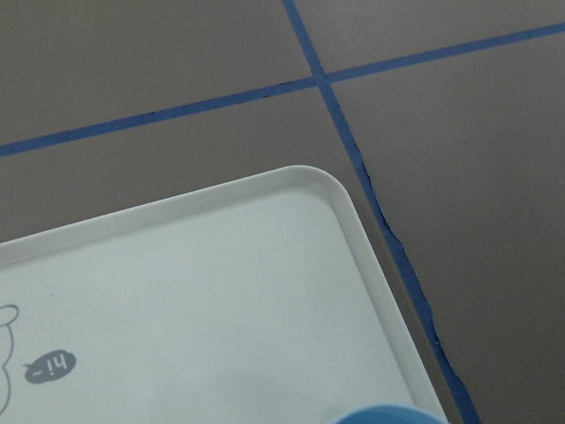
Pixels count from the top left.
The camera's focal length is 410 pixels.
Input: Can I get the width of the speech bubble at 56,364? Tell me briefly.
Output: About 1.6 cm across.
